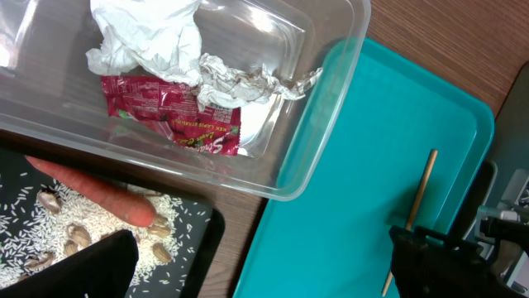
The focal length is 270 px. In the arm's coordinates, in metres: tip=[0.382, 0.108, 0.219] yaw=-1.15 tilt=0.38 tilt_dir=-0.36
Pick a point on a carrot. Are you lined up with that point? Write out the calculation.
Carrot: pixel (131, 207)
Going straight down, the gripper lands at: (214, 150)
Error right in the picture ~ -0.083 m
Error up in the picture ~ -0.058 m
Picture right, in the arm's axes = (cos(yaw), sin(yaw)) = (cos(-1.15), sin(-1.15)) = (0.408, -0.913)
Picture up, in the arm's axes = (-sin(yaw), cos(yaw)) = (0.913, 0.408)
Move = error right * picture right + error up * picture up = -0.083 * (0.408, -0.913) + (-0.058) * (0.913, 0.408) = (-0.087, 0.052) m
New position = tip + move = (0.382, 0.108) + (-0.087, 0.052) = (0.295, 0.160) m
Distance to move = sqrt((-0.087)**2 + 0.052**2) = 0.101 m
Lined up (within 0.02 m)? 0.101 >= 0.02, so no
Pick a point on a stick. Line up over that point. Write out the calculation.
Stick: pixel (432, 157)
Going straight down, the gripper lands at: (214, 150)
Error right in the picture ~ 0.320 m
Error up in the picture ~ -0.031 m
Picture right, in the arm's axes = (cos(yaw), sin(yaw)) = (cos(-1.15), sin(-1.15)) = (0.408, -0.913)
Picture up, in the arm's axes = (-sin(yaw), cos(yaw)) = (0.913, 0.408)
Move = error right * picture right + error up * picture up = 0.320 * (0.408, -0.913) + (-0.031) * (0.913, 0.408) = (0.102, -0.305) m
New position = tip + move = (0.382, 0.108) + (0.102, -0.305) = (0.484, -0.197) m
Distance to move = sqrt(0.102**2 + (-0.305)**2) = 0.322 m
Already lined up (within 0.02 m)? 0.322 >= 0.02, so no
